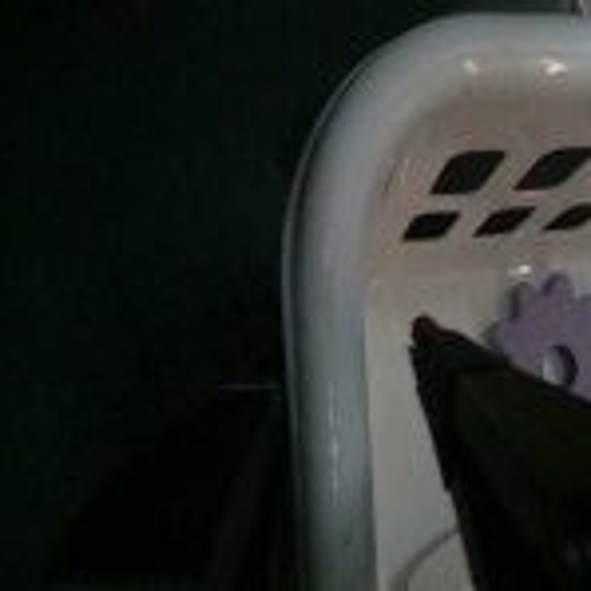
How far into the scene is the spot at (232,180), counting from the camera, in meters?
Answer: Roughly 0.237 m.
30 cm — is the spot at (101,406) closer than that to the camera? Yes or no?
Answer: yes
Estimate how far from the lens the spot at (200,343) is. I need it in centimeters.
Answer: I'd say 23.3 cm.
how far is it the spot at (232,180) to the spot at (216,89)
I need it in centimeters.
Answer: 2.7 cm or so.
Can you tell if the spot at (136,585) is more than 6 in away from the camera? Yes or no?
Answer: no
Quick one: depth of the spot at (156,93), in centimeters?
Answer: Its depth is about 23.8 cm.
